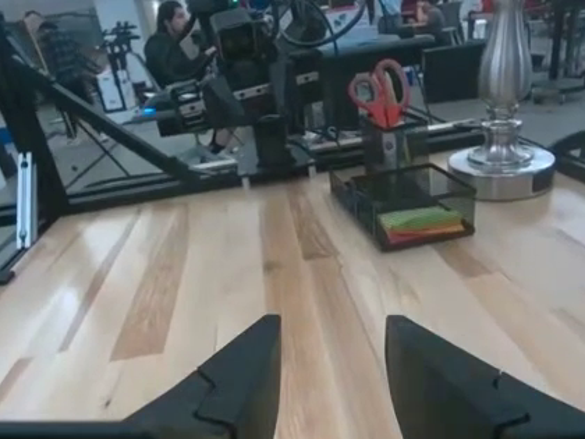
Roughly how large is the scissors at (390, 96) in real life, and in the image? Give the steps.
True span ≈ 6.3 cm
Opposite edges: (369, 75), (404, 111)
Span in the image = √((404 − 369)² + (111 − 75)²) = 50 px
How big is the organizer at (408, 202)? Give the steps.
True span ≈ 14.7 cm
Opposite edges: (349, 212), (474, 201)
Span in the image = √((474 − 349)² + (212 − 201)²) = 125 px
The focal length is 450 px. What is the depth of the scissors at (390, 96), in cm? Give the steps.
Depth = focal length × true span ÷ span in the image = 450 × 6.3 ÷ 50 = 56.7 cm
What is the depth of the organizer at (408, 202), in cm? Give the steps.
Depth = focal length × true span ÷ span in the image = 450 × 14.7 ÷ 125 = 52.9 cm
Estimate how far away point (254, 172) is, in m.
0.72
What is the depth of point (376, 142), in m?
0.54
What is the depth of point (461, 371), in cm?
7.4
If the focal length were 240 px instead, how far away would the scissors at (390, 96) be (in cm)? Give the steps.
Depth = focal length × true span ÷ span in the image = 240 × 6.3 ÷ 50 = 30.2 cm
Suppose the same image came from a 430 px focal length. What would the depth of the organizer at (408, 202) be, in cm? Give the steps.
Depth = focal length × true span ÷ span in the image = 430 × 14.7 ÷ 125 = 50.6 cm
